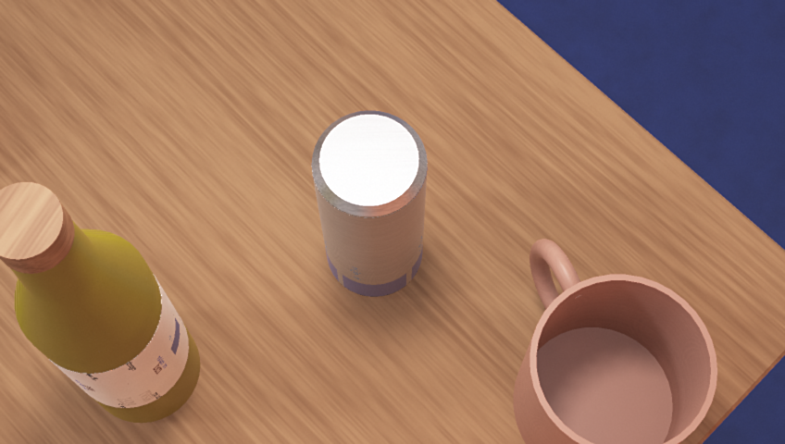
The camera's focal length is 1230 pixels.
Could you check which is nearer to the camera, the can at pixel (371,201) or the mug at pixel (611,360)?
The can
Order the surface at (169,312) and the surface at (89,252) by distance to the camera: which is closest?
The surface at (89,252)
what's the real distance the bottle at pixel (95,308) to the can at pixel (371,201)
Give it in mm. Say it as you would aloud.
One hundred thirty-one millimetres
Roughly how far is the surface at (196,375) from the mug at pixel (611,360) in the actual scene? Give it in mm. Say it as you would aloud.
Two hundred twenty-two millimetres
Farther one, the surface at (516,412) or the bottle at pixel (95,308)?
The surface at (516,412)
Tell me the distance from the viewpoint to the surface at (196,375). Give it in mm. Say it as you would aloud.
Six hundred fifty-seven millimetres
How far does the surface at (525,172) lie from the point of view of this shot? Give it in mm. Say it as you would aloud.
Seven hundred three millimetres
